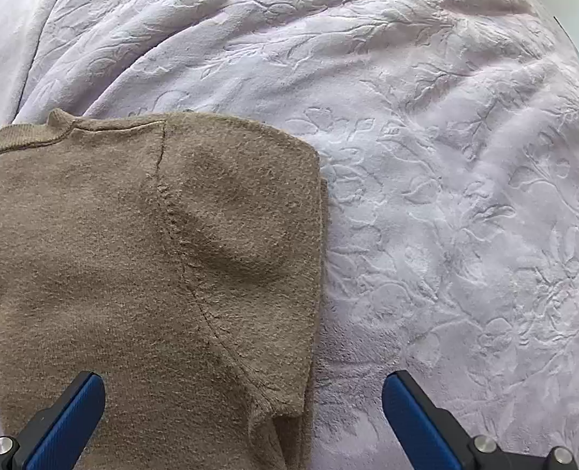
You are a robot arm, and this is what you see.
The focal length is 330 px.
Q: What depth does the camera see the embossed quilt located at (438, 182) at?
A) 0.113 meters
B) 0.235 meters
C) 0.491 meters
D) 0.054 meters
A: B) 0.235 meters
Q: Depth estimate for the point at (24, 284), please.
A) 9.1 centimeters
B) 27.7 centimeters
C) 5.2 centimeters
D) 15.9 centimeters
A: D) 15.9 centimeters
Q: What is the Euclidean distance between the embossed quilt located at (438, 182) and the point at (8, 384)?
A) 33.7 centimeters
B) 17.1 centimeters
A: A) 33.7 centimeters
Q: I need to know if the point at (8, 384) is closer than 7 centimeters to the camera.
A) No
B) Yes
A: A) No
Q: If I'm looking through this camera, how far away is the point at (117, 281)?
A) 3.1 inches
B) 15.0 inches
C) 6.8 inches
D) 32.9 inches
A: C) 6.8 inches
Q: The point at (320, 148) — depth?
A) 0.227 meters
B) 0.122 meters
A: A) 0.227 meters
